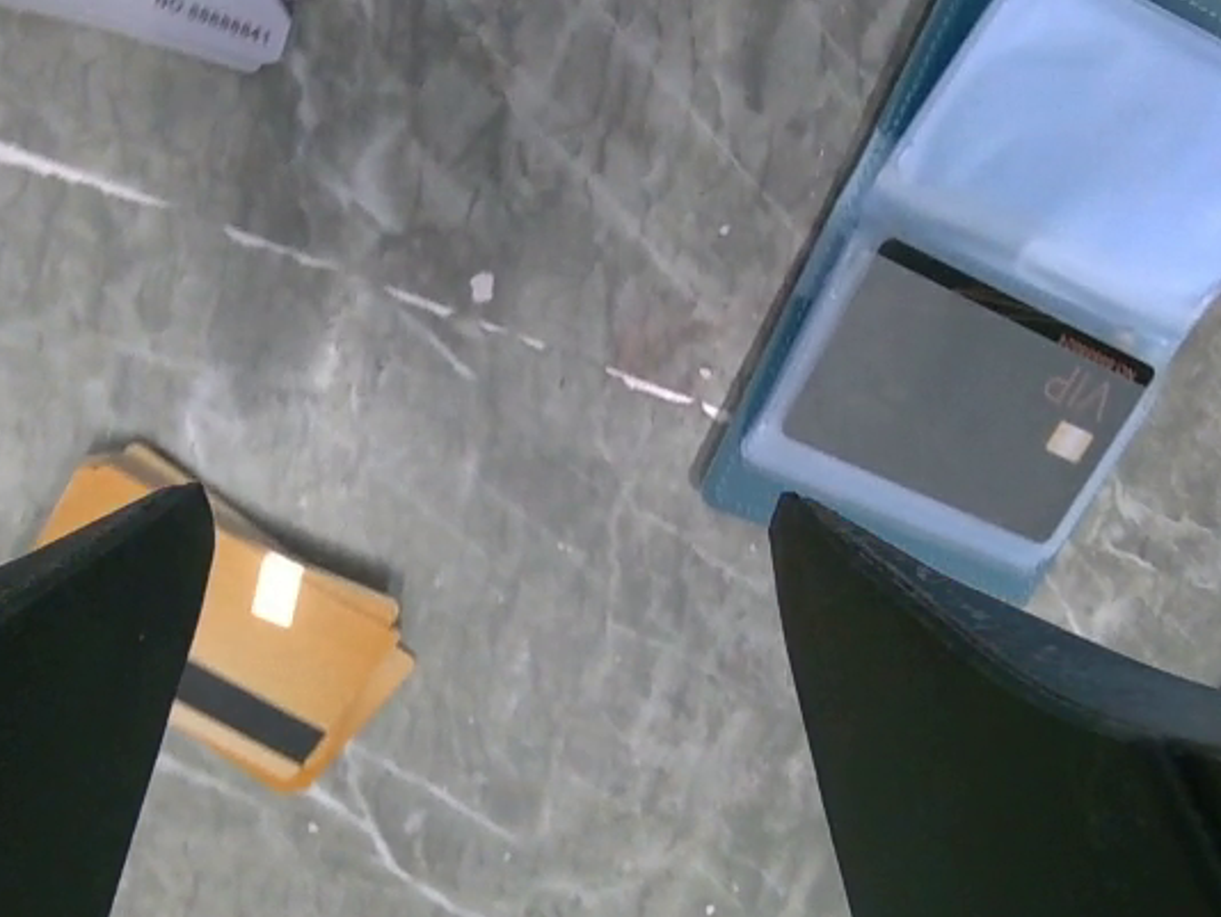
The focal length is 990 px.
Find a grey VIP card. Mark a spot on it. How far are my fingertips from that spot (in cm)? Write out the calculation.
Where the fingertips would meet: pixel (487, 515), depth ≈ 14.9 cm
Grey VIP card: pixel (963, 399), depth ≈ 24.6 cm
Ahead = object depth − fingertip depth = 24.6 − 14.9 = 9.7 cm
Right of the fingertips ≈ 11.5 cm
Down from the fingertips ≈ -1.8 cm
Straight-line distance = √(ahead² + right² + down²) = √(9.7² + 11.5² + (-1.8)²) = 15.2 cm
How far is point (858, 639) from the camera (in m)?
0.112
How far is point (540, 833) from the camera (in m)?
0.292
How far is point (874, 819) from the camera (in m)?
0.106
